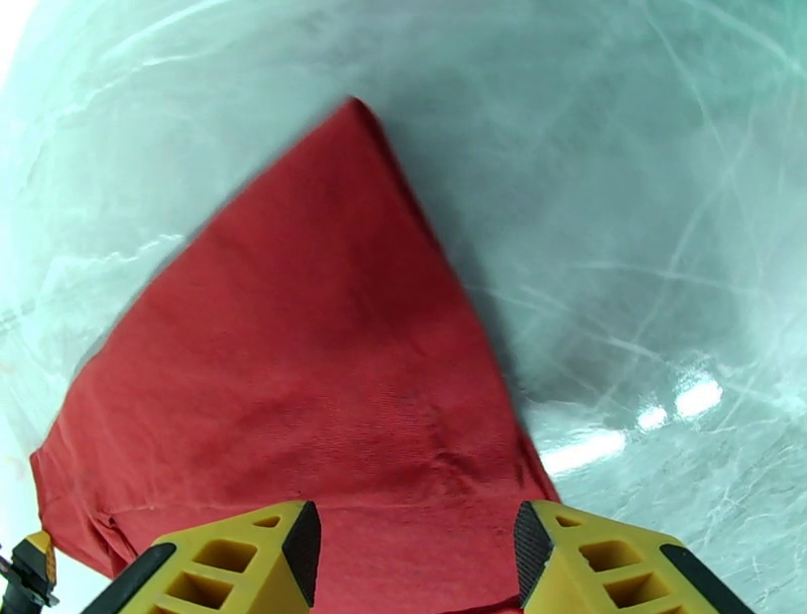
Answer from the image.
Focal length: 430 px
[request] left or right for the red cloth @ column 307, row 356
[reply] left
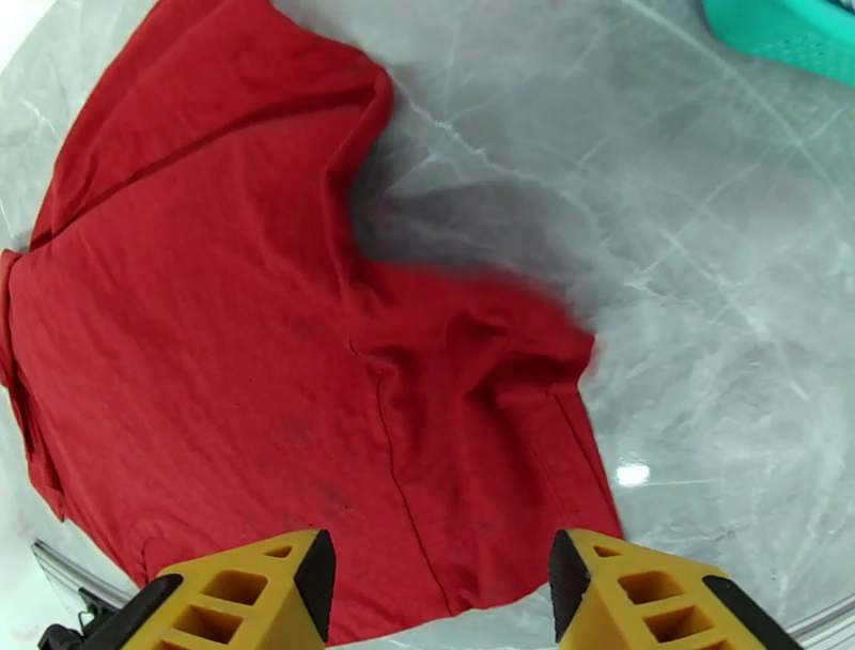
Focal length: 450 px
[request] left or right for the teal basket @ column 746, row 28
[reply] right
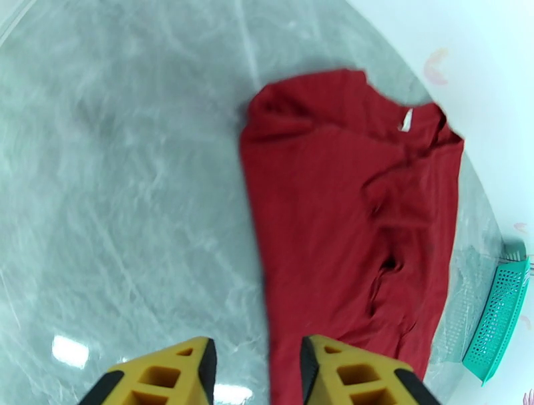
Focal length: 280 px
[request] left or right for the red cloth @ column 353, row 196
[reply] right
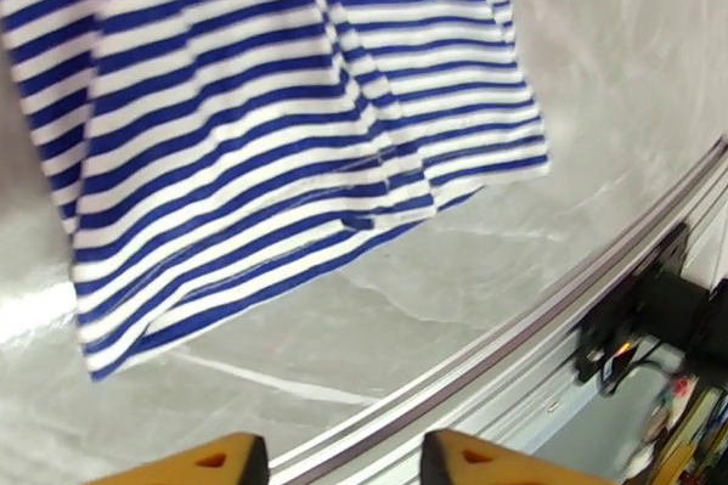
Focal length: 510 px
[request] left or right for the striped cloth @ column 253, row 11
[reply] left
